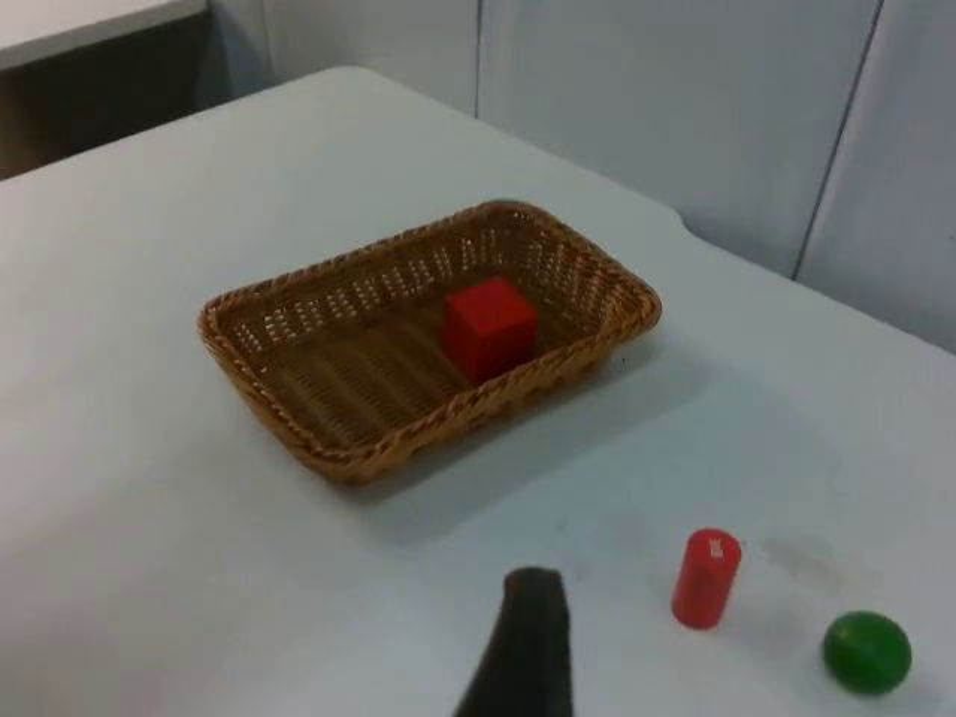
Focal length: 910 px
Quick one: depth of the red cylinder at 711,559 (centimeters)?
49.3 cm
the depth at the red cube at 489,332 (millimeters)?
625 mm
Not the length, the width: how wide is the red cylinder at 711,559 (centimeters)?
2.7 cm
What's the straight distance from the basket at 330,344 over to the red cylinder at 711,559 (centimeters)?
33.5 cm
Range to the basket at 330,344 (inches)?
27.3 in
